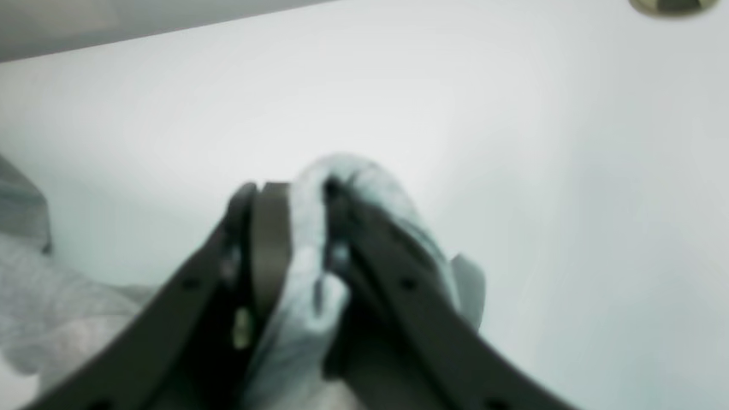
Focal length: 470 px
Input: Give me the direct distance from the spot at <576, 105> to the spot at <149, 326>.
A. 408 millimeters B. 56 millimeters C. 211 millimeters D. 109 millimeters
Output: A
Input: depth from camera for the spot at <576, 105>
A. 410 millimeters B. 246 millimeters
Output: A
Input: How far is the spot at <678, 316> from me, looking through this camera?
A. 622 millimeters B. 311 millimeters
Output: B
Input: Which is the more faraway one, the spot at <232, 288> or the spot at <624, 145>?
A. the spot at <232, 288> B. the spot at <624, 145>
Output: B
